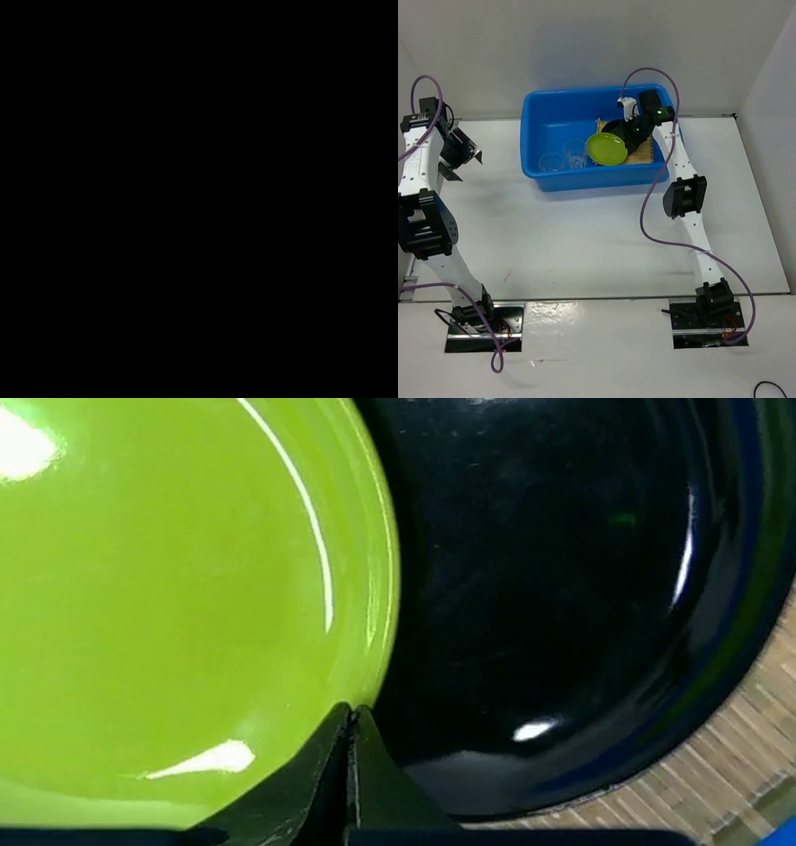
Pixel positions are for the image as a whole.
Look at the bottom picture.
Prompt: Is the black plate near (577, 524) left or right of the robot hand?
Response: right

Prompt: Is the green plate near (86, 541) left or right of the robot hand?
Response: left

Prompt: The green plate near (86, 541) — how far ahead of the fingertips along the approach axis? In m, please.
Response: around 0.04 metres

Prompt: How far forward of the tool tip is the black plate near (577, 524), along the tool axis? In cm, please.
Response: around 4 centimetres

